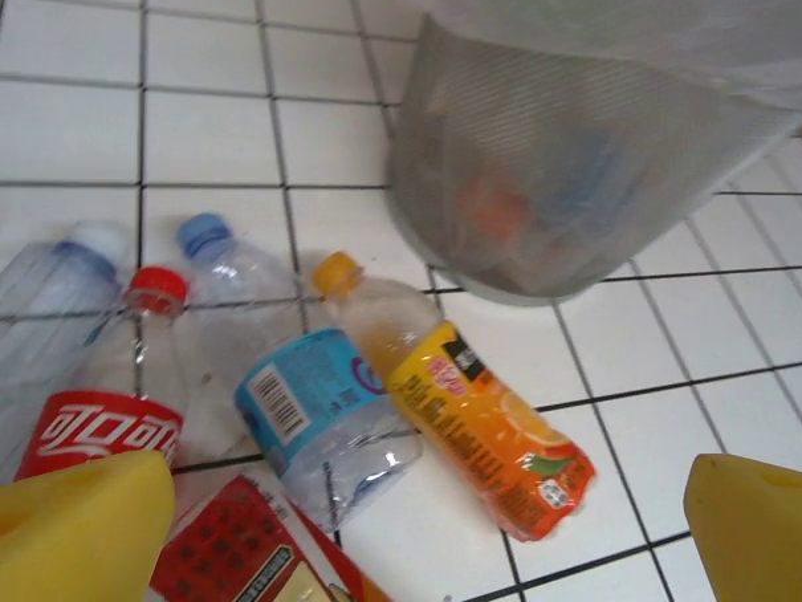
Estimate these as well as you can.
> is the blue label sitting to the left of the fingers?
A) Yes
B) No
A
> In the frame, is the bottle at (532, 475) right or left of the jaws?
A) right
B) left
A
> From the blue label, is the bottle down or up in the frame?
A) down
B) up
A
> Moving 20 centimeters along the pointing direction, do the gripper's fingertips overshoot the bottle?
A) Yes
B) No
A
